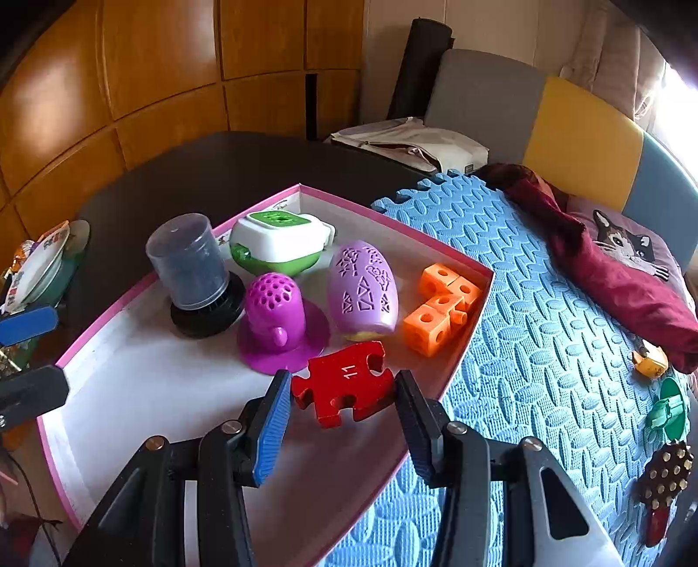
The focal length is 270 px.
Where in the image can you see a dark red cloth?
(611, 279)

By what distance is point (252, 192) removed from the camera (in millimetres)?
327

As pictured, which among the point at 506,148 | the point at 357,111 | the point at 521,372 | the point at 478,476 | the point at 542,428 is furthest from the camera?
the point at 357,111

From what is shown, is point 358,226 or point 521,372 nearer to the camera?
point 521,372

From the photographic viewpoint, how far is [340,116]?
106.6 centimetres

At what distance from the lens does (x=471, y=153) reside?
0.510 m

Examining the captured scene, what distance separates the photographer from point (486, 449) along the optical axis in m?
0.063

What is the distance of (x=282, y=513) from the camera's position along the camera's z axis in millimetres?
98

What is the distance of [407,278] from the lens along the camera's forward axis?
19.2 cm

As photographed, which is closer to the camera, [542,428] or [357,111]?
[542,428]

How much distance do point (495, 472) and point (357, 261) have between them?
13.5 cm

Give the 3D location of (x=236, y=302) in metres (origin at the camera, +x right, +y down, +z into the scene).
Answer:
(-0.069, -0.002, 0.166)

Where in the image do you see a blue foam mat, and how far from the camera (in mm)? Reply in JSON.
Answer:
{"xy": [537, 305], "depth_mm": 188}

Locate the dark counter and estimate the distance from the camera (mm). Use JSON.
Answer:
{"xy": [210, 166], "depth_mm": 422}

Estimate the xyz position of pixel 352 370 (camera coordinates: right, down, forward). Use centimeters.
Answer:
(0.4, 3.0, 11.8)

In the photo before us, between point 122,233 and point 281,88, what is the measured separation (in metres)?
0.872

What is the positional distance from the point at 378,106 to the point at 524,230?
47.74 inches

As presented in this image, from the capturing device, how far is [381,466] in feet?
0.367

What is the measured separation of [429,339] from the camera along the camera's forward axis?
140mm
